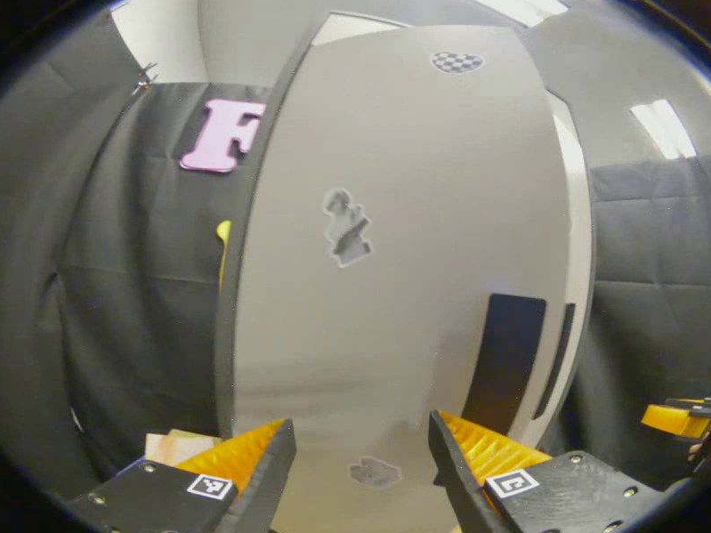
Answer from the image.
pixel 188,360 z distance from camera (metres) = 0.69
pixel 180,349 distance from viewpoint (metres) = 0.68
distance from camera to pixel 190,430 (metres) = 0.66
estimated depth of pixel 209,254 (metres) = 0.75
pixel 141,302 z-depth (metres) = 0.64
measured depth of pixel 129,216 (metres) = 0.65
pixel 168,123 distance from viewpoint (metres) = 0.71
